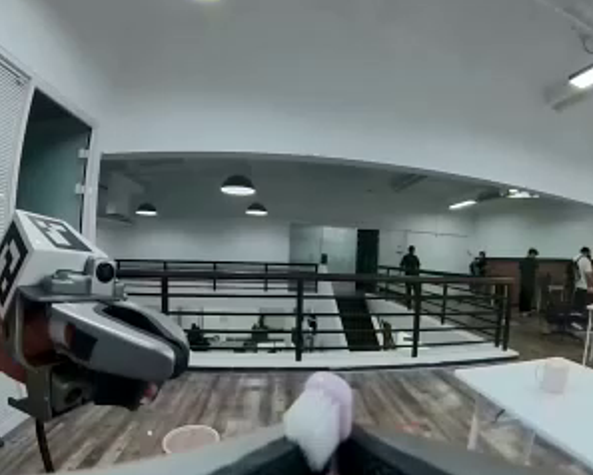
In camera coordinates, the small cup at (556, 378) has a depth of 2.2ft.
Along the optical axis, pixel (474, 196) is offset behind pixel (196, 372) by 13.9ft.
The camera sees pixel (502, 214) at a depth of 24.3ft.
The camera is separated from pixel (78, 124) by 8.1ft.
